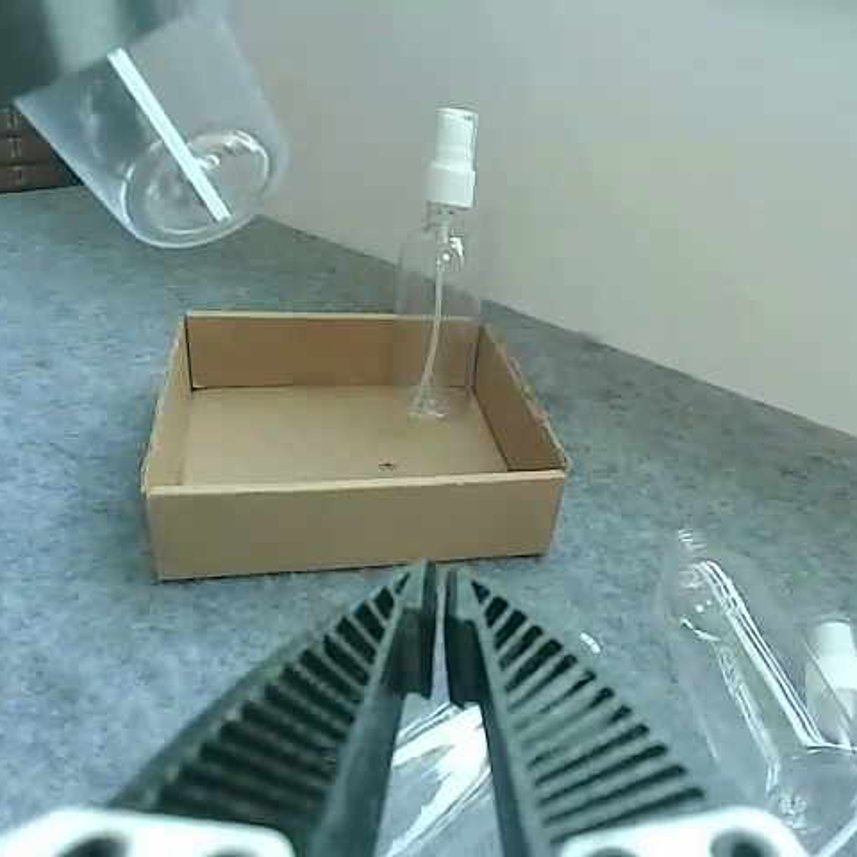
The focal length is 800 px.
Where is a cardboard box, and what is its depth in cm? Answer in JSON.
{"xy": [354, 520], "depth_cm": 29.4}
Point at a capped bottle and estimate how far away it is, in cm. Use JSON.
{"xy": [175, 143], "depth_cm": 15.3}
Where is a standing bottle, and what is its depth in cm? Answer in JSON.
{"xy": [438, 302], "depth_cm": 37.6}
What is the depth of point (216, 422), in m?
0.380
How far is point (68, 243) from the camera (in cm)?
54.4
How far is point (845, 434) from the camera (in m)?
0.442
